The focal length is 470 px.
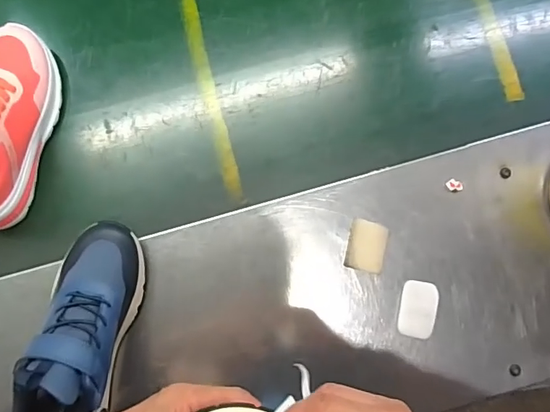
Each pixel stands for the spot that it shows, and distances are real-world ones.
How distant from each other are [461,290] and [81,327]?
39.2 cm

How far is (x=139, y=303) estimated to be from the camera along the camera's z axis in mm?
480

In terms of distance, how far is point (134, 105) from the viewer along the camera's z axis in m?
0.538

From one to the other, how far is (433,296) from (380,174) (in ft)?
0.467

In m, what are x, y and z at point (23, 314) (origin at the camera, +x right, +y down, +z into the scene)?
(-0.272, 0.118, 0.492)

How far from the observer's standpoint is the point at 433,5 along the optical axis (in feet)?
1.843

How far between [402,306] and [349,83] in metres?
0.263

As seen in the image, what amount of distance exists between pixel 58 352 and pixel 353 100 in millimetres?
408

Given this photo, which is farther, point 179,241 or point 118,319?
point 179,241

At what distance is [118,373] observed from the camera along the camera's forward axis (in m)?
0.503

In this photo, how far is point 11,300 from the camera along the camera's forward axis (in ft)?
1.599

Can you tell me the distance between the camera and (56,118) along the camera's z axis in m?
0.521

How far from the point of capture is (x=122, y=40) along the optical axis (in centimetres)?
54.8

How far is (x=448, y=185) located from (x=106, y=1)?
45.4cm

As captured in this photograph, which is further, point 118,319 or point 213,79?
point 213,79

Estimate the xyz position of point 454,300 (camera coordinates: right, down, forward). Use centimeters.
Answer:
(19.4, 10.2, 51.5)

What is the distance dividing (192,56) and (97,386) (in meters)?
0.373

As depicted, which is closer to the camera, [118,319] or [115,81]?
[118,319]

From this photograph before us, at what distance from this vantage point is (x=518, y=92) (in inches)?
22.09

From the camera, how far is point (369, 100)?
55.2 cm

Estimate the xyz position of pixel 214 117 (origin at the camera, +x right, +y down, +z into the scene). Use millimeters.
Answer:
(-71, -104, 542)
